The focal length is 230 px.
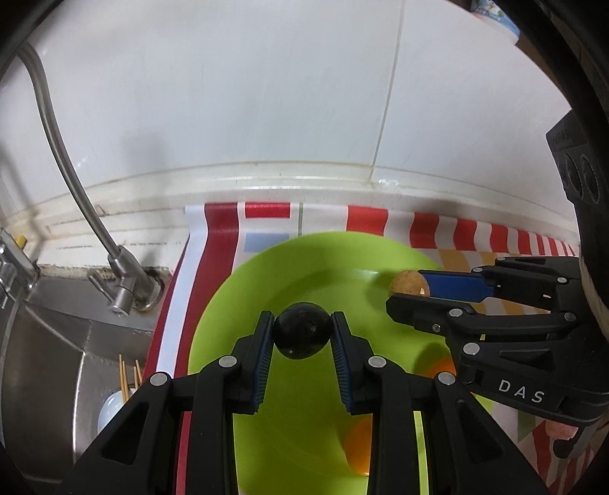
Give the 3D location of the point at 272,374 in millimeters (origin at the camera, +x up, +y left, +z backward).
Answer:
(-73, 18, -133)

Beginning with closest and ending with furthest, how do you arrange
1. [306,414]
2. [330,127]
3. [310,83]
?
[306,414] → [310,83] → [330,127]

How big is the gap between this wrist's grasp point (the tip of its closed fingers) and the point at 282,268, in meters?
0.05

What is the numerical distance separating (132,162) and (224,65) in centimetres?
13.0

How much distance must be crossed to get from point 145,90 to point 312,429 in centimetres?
27.5

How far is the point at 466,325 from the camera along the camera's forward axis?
0.263 feet

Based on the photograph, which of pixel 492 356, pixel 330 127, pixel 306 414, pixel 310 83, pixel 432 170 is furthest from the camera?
pixel 432 170

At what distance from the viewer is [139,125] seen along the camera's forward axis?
0.477 feet

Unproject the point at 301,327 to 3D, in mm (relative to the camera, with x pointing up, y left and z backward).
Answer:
(-31, 0, -104)

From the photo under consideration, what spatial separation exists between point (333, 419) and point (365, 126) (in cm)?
21.7

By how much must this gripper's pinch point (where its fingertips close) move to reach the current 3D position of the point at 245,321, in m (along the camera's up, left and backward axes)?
(-0.007, 0.037, -0.017)

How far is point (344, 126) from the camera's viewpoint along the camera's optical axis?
0.554 feet

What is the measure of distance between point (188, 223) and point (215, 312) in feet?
0.36

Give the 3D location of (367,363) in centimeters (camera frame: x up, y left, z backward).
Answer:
(-3.8, -2.3, -7.6)

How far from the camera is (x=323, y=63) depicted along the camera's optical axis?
0.13m

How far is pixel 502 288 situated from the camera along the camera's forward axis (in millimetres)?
104

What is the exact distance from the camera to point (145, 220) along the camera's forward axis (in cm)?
20.8

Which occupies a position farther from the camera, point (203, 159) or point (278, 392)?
point (203, 159)

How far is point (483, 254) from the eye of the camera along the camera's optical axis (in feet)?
0.72

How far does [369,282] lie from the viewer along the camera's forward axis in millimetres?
180

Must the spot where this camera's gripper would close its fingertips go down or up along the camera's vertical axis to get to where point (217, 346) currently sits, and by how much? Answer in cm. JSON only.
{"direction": "down", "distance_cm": 2.0}

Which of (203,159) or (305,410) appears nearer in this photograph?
(305,410)

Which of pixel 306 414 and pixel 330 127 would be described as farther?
pixel 330 127

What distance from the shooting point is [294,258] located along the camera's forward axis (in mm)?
180

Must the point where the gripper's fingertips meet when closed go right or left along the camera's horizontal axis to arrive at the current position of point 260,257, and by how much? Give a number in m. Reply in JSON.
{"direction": "left", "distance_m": 0.031}

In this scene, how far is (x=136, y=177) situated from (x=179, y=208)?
0.06m

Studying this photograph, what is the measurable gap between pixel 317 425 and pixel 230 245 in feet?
0.54
